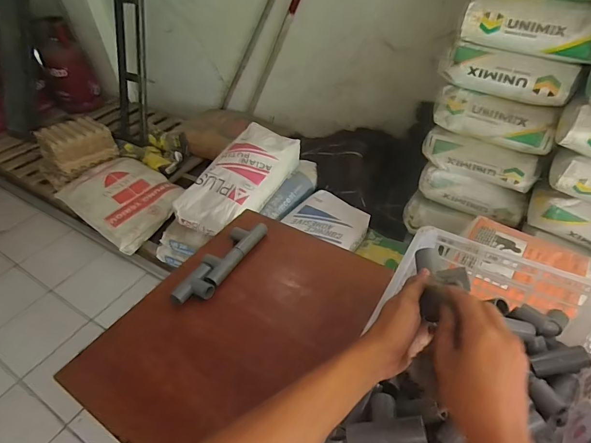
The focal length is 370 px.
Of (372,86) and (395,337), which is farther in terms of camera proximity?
(372,86)

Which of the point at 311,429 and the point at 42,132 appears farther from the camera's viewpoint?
the point at 42,132

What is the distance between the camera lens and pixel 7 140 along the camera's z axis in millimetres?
2330

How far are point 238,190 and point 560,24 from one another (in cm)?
99.4

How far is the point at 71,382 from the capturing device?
560 millimetres

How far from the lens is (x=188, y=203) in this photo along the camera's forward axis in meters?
1.289

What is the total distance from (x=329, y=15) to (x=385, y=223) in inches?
41.12

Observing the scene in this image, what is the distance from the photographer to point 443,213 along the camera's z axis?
1.335 m

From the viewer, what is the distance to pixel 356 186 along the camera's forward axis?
5.083ft

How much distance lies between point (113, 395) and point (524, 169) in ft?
3.931

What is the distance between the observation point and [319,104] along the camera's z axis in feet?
6.929

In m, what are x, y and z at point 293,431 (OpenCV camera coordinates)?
(-0.002, 0.195, 0.332)

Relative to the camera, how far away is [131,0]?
209.8 cm

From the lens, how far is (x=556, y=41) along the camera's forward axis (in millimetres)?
896

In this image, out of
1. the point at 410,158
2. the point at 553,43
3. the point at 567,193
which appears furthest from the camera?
the point at 410,158

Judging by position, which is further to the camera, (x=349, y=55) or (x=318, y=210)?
(x=349, y=55)

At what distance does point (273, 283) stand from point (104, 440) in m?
1.010

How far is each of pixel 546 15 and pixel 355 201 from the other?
83.8 centimetres

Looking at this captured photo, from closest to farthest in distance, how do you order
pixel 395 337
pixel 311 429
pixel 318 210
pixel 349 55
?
pixel 311 429 < pixel 395 337 < pixel 318 210 < pixel 349 55

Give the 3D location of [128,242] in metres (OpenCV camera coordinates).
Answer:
(-0.735, 0.096, 1.616)

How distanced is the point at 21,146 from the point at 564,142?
2734 millimetres

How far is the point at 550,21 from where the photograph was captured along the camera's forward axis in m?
0.891

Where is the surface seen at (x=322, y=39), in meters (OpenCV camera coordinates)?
(0.134, -0.920, 1.882)
